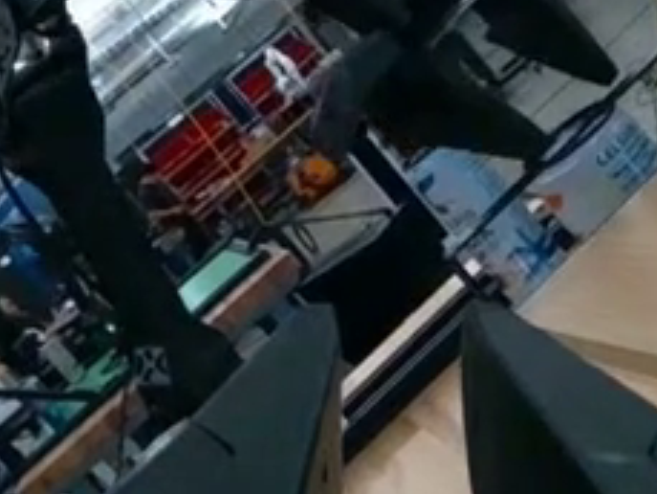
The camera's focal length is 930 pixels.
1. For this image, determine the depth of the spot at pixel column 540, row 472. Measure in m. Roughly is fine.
0.08 m
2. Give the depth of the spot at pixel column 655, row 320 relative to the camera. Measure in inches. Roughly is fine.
10 in
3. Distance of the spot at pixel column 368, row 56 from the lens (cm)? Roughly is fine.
40 cm
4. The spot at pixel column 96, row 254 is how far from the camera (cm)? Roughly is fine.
69 cm
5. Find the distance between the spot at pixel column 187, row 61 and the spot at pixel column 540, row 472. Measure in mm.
4202 mm
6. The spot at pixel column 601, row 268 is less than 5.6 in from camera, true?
no
